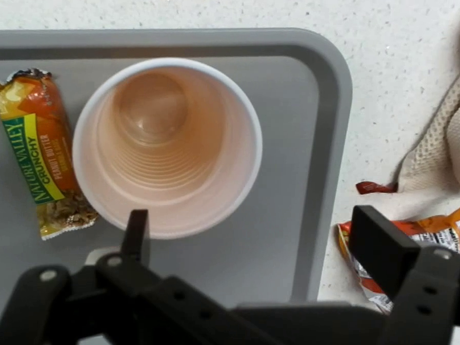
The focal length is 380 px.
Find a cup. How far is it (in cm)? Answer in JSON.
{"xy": [165, 158], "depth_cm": 28.0}
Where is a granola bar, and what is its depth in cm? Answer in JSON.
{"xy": [36, 148], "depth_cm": 26.1}
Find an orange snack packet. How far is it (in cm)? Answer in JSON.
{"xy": [446, 232], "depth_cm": 32.6}
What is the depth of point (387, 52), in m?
0.299
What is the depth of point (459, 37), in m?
0.301
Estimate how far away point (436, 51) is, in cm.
30.3
